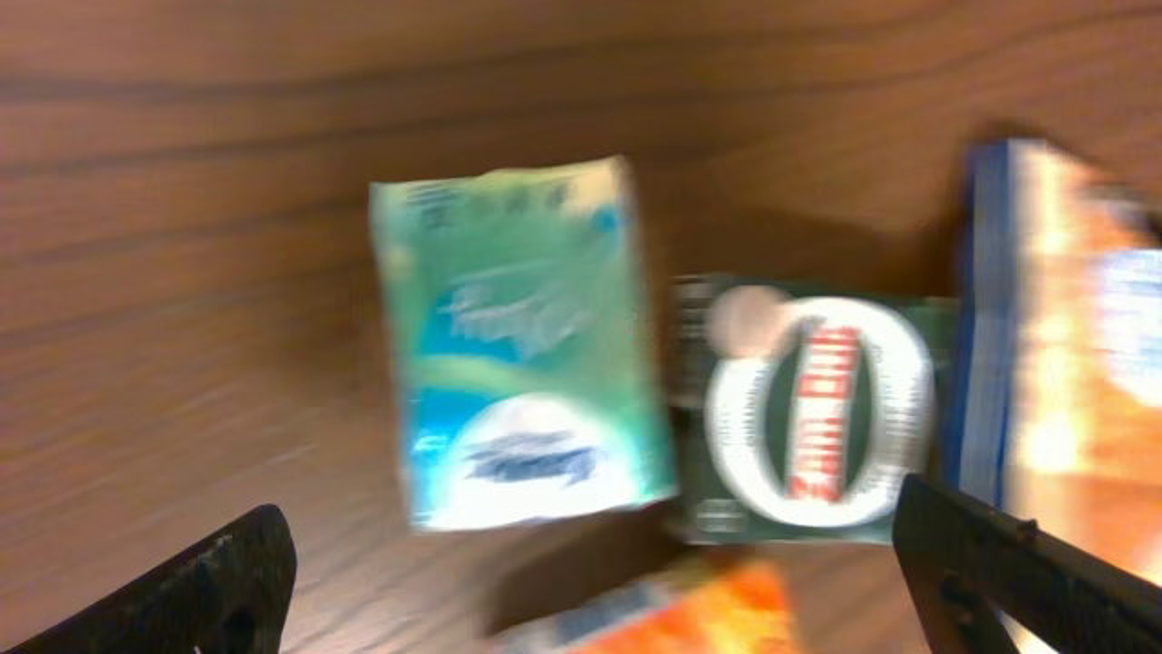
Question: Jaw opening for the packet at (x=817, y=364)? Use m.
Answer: 0.058 metres.

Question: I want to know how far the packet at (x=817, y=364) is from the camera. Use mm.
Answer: 135 millimetres.

